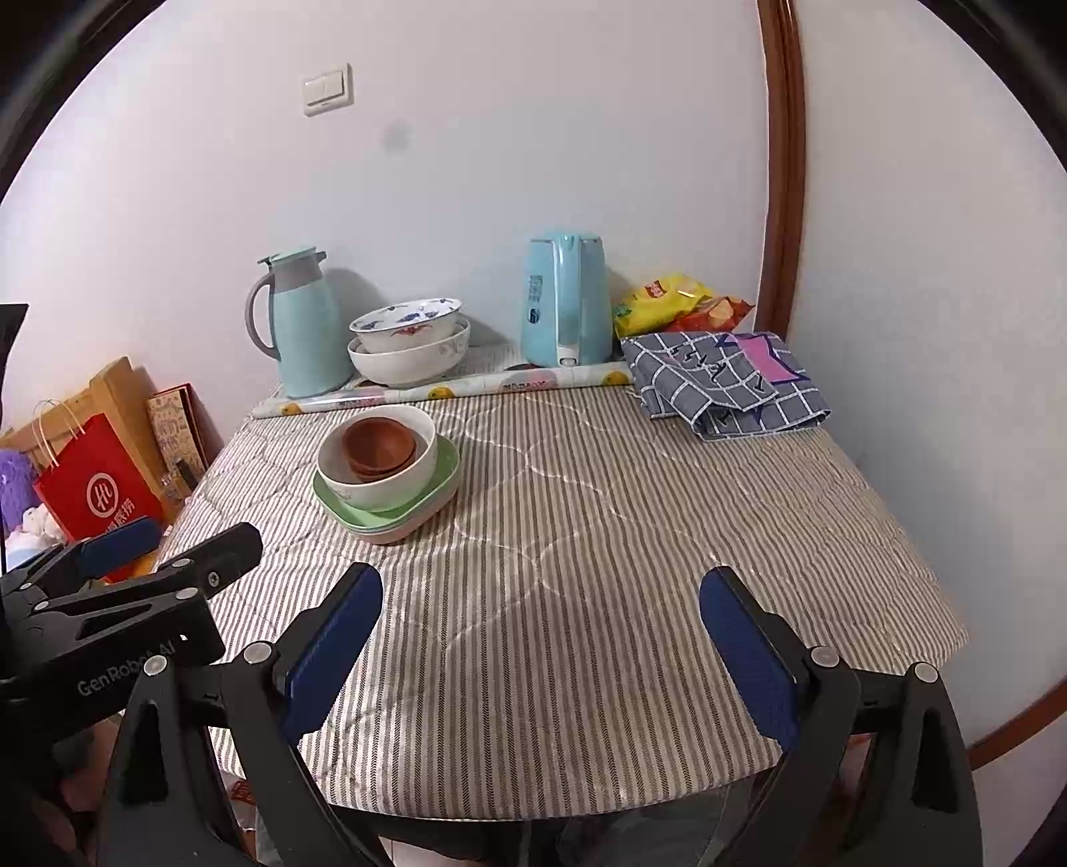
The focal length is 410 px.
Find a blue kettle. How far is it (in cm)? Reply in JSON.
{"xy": [567, 301], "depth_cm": 49.2}
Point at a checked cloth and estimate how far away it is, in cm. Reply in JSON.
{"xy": [727, 381], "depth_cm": 51.2}
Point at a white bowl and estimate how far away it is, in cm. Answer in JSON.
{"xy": [394, 484], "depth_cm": 33.3}
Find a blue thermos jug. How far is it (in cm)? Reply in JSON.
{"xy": [304, 324], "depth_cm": 53.4}
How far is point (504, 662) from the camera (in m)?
0.27
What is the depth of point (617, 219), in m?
0.62
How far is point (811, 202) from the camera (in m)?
0.52
